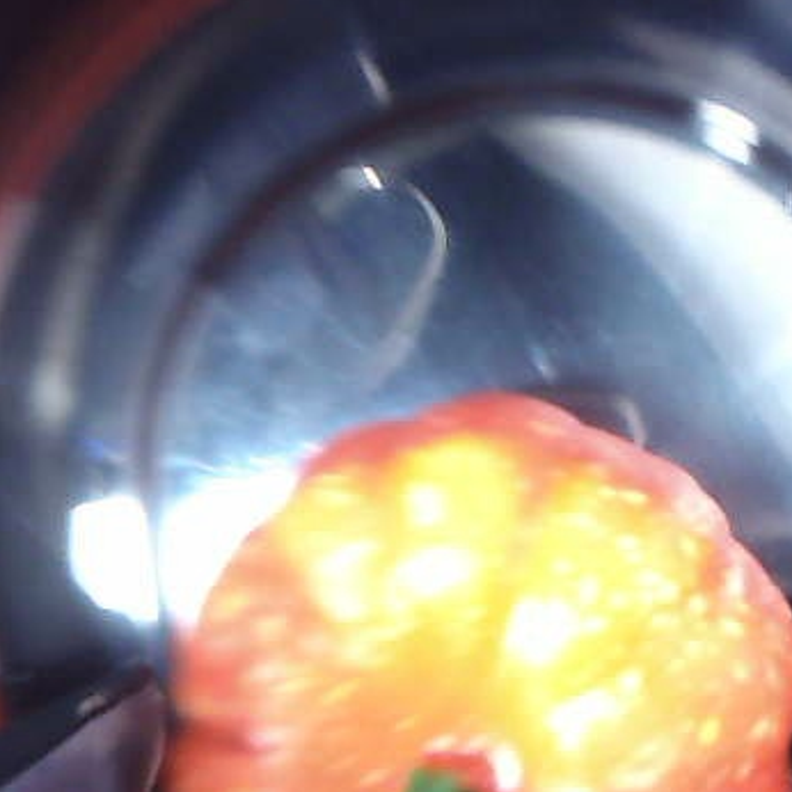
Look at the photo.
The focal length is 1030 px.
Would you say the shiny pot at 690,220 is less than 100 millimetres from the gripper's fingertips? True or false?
true

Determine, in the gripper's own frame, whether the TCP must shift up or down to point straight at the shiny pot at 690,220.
up

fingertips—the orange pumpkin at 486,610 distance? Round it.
3 centimetres

